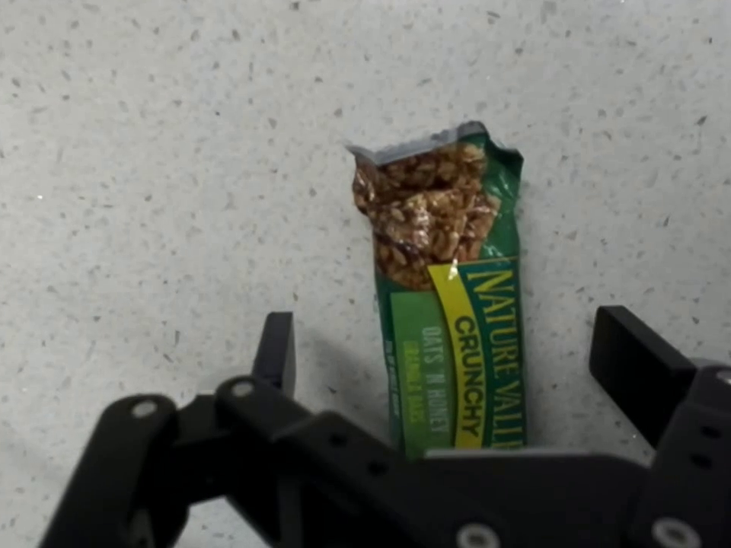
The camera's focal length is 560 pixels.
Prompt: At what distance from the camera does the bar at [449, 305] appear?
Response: 6.5 in

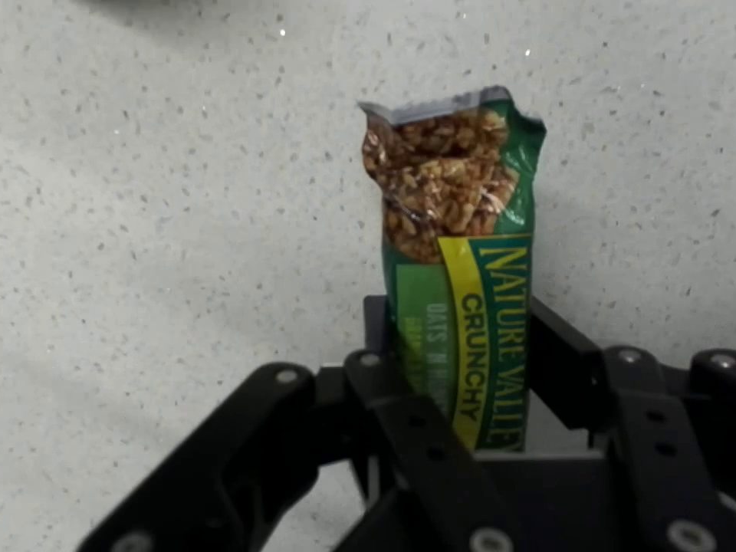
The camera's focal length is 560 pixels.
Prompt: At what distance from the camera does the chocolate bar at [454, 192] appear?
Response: 5.7 in

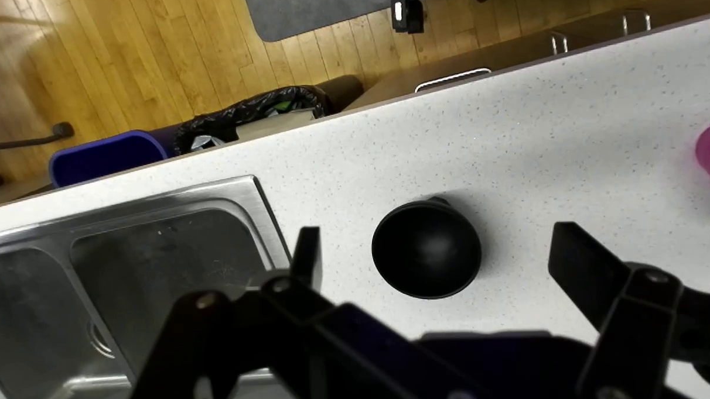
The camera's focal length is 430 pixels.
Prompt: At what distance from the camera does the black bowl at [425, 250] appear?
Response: 21.0 in

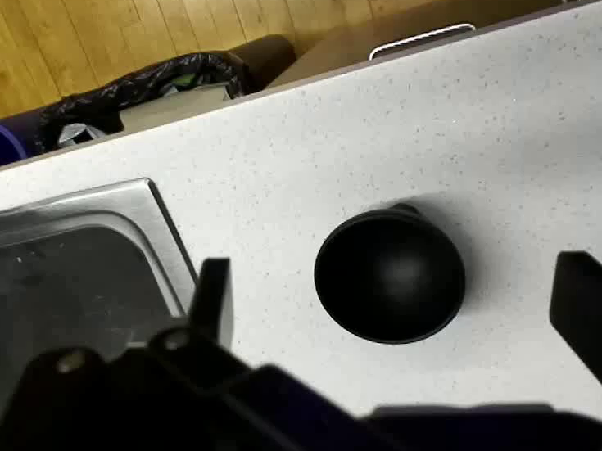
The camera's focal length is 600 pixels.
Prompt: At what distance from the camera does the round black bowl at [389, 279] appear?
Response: 21.5 in

